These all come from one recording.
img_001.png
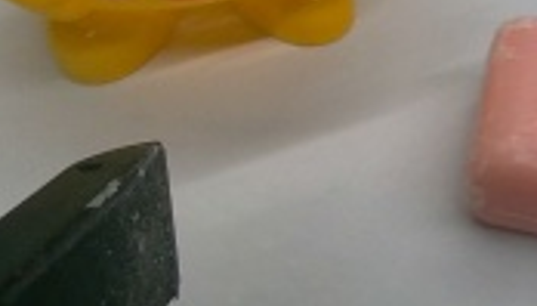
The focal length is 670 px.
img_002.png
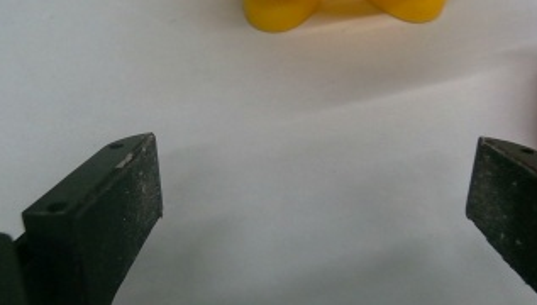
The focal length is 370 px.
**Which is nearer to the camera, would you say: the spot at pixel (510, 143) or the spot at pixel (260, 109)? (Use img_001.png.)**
The spot at pixel (510, 143) is closer.

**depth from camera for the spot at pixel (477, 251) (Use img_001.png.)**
It's roughly 15.8 cm from the lens.

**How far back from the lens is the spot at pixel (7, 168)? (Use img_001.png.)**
18.8 cm or so.

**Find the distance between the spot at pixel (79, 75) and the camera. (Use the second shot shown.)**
The spot at pixel (79, 75) sits about 14.3 cm away.

